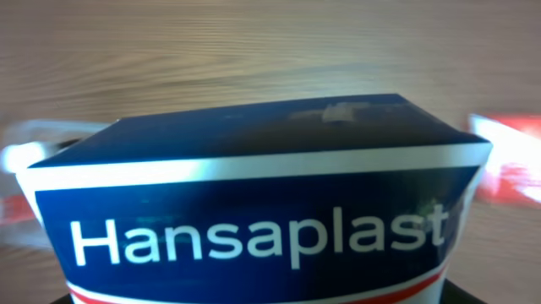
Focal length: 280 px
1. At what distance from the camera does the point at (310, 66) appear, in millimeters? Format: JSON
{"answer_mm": 345}
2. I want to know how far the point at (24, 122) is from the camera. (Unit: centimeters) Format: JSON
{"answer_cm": 41.3}
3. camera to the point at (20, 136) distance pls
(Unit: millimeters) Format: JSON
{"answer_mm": 412}
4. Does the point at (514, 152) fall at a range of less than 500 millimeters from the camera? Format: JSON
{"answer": true}
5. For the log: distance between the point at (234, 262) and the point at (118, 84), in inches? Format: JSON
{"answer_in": 16.2}
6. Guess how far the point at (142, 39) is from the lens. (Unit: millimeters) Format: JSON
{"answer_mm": 386}
